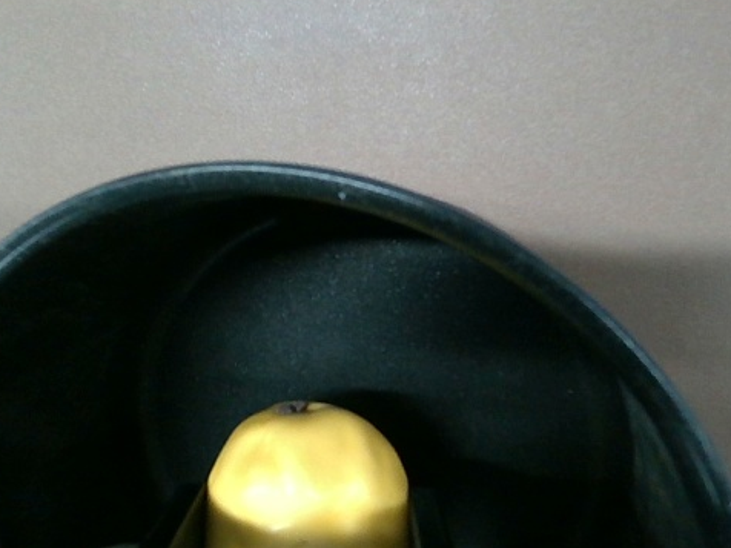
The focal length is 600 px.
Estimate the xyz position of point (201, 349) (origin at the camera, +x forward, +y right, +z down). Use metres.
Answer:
(0.186, -0.052, 0.024)

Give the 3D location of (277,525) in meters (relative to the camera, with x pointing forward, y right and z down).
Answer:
(0.133, -0.020, 0.058)

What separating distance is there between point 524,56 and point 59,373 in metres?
0.15

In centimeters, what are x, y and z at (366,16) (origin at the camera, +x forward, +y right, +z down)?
(16.9, 0.0, -7.2)

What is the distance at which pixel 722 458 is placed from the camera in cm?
16.6

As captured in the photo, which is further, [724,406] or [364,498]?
[724,406]

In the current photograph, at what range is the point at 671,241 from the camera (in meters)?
0.16

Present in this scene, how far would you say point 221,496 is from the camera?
0.466 feet

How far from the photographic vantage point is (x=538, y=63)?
0.16 meters

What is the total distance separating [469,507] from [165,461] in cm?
9.8

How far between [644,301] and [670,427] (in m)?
0.07

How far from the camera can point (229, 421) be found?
0.19 metres

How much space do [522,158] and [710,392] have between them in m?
0.08

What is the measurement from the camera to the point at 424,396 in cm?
17.8

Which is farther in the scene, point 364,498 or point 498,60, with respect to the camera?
point 498,60

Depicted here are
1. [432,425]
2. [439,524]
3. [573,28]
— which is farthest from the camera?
[432,425]

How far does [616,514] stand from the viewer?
0.17 metres

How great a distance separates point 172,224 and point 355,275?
59 millimetres

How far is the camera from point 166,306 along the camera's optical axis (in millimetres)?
181

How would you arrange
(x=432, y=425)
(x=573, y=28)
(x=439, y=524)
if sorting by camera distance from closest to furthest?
(x=439, y=524), (x=573, y=28), (x=432, y=425)

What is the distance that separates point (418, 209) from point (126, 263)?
0.08 m

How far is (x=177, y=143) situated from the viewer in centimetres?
18.6
